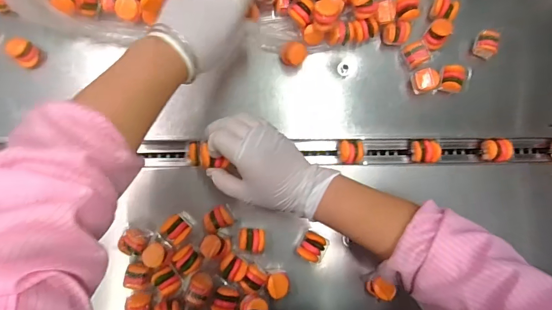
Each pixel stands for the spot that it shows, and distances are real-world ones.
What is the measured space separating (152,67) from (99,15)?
197 millimetres

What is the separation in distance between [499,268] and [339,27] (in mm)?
328

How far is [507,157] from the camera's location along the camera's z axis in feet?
1.716

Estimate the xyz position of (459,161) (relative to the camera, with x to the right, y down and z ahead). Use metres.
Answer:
(0.272, 0.009, 0.569)

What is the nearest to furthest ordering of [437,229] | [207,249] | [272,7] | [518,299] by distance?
[518,299], [437,229], [207,249], [272,7]

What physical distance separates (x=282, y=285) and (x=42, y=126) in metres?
0.318

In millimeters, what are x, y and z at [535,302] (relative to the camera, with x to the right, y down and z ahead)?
(211, 120, 312)

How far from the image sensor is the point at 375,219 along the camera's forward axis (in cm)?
38.8

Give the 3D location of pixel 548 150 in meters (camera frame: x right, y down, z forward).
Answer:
(0.393, -0.007, 0.554)

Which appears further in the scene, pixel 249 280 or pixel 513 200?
pixel 513 200

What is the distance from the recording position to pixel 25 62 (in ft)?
1.640

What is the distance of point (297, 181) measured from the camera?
407mm

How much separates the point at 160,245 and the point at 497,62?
83.2 cm

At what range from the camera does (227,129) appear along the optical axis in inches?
15.99

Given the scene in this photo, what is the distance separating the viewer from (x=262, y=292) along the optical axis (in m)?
0.492

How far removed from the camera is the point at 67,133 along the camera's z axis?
29.8cm

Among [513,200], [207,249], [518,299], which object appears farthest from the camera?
[513,200]

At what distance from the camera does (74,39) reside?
0.512 meters

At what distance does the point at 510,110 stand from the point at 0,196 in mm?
921

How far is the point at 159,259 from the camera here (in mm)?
466

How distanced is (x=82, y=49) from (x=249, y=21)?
239 mm

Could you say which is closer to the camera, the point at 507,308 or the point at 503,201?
the point at 507,308

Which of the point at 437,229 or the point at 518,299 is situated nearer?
the point at 518,299
